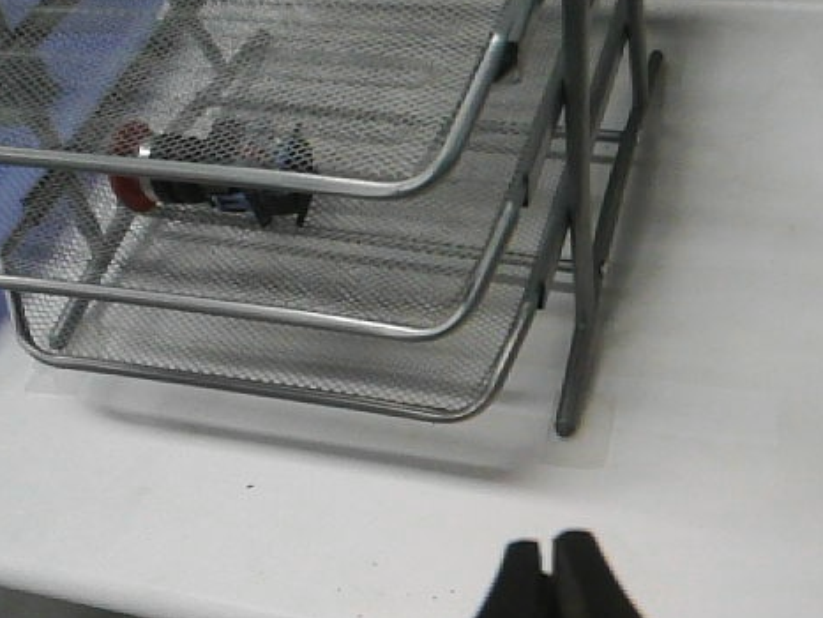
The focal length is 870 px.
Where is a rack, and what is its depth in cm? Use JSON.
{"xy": [248, 182], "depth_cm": 29.8}
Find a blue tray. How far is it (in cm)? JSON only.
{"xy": [106, 29], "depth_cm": 37.5}
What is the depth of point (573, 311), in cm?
45.4
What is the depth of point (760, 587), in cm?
36.1
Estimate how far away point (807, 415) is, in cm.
40.4
